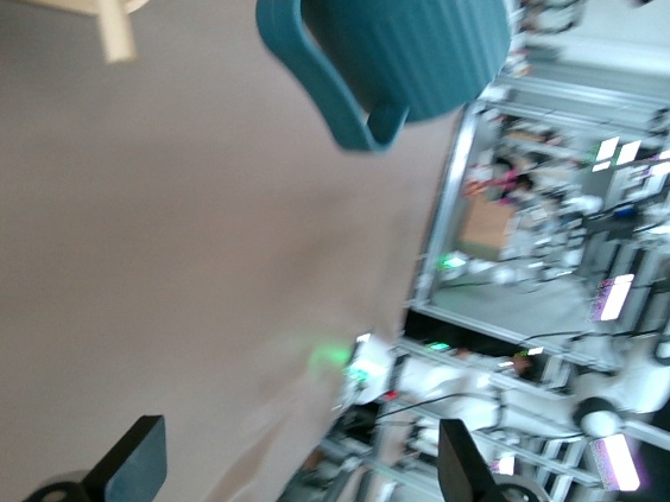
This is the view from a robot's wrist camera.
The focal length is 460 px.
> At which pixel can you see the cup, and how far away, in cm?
(396,31), 17.5 cm
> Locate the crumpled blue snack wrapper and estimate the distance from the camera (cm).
Crumpled blue snack wrapper not visible
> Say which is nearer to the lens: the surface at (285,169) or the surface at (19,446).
The surface at (19,446)
